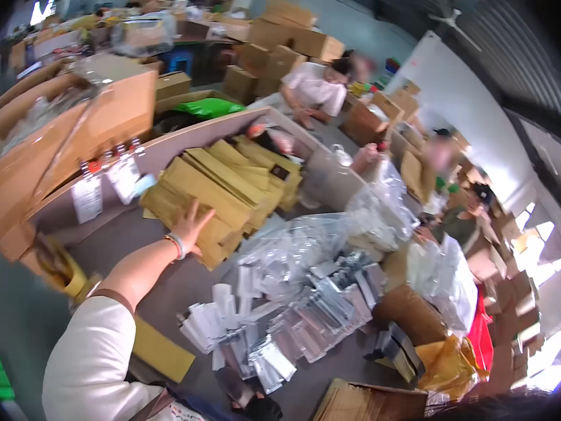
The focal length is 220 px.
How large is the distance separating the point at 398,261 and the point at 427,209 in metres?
1.193

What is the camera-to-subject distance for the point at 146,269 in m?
0.344

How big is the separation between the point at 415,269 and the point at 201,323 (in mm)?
745

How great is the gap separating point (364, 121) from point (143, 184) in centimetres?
172.0

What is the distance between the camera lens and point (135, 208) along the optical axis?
562 millimetres

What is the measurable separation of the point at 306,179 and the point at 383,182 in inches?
21.85

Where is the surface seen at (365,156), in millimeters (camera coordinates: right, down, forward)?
(459, -295, 1079)

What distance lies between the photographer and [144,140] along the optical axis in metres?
0.503

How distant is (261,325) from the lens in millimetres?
514

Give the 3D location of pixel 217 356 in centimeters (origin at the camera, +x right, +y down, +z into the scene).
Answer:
(-15.1, 35.7, 42.0)

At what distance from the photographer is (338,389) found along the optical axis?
1.390 feet

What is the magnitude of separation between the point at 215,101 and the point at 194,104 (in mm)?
87

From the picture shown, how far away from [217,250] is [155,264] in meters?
0.208

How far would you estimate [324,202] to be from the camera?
0.897 meters

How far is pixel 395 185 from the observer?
3.780 ft

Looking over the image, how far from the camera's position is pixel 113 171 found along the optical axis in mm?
389

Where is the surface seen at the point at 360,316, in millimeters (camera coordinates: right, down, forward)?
(231, 301, 531)

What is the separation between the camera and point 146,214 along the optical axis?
0.553 meters
